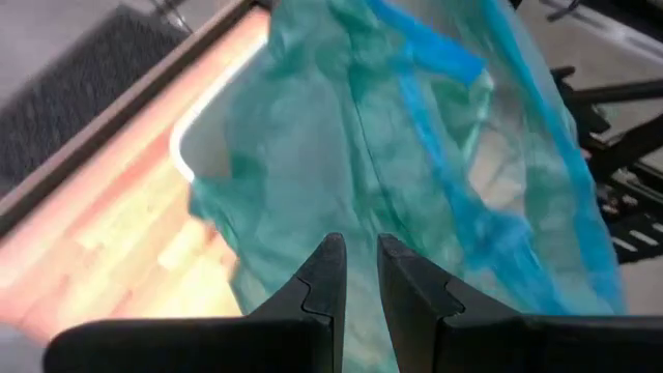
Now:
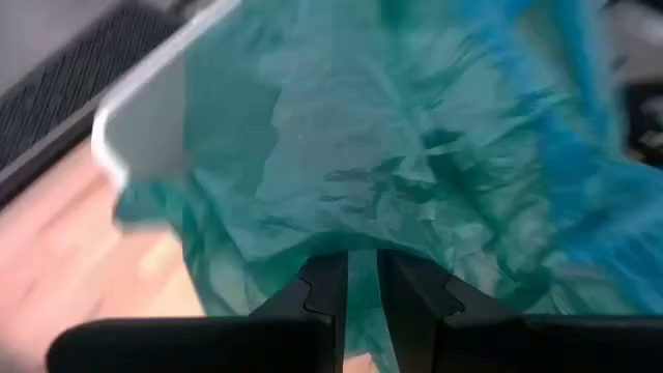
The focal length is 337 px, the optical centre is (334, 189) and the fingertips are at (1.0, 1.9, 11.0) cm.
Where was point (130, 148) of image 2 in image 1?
[194, 159]
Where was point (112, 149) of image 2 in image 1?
[184, 161]
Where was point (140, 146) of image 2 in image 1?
[200, 157]
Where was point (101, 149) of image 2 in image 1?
[178, 162]
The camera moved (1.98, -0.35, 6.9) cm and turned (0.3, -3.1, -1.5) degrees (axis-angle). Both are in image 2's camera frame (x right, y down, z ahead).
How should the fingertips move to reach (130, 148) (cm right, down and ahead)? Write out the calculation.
Same point in image 1: (194, 159)
Lens distortion: small
With the camera's turn undone = (194, 159) rotated by (-0.3, 3.1, 1.5) degrees = (216, 158)
Disparity in x = 216 - 130 = 86 px
Pixels from centre = 216 - 334 = -118 px
Depth = (focal length × move right - pixels from centre × move ahead) / disparity = (337 × 1.98 - (-118) × 6.9) / 86 = (667.26 - (-814.2)) / 86 = 1481.46 / 86 = 17.2 cm
Right of the camera = (x - centre x) × depth / focal length = (130 - 334) × 17.2 / 337 = -10.4 cm
Down from the camera = (y - centre y) × depth / focal length = (148 - 189) × 17.2 / 337 = -2.1 cm
Offset = (right, down, depth) - fingertips = (-10.4, -2.1, 17.2) - (1.0, 1.9, 11.0) = (-11.4, -4.0, 6.2) cm
Would closing now pinch that exact spot? no
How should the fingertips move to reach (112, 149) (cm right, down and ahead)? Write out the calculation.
Same point in image 1: (184, 161)
Lens distortion: small
With the camera's turn undone = (184, 161) rotated by (-0.3, 3.1, 1.5) degrees = (206, 160)
Disparity in x = 206 - 112 = 94 px
Pixels from centre = 206 - 334 = -128 px
Depth = (focal length × move right - pixels from centre × move ahead) / disparity = (337 × 1.98 - (-128) × 6.9) / 94 = (667.26 - (-883.2)) / 94 = 1550.46 / 94 = 16.5 cm
Right of the camera = (x - centre x) × depth / focal length = (112 - 334) × 16.5 / 337 = -10.9 cm
Down from the camera = (y - centre y) × depth / focal length = (149 - 189) × 16.5 / 337 = -2.0 cm
Offset = (right, down, depth) - fingertips = (-10.9, -2.0, 16.5) - (1.0, 1.9, 11.0) = (-11.9, -3.9, 5.5) cm
Would closing now pinch that exact spot? no
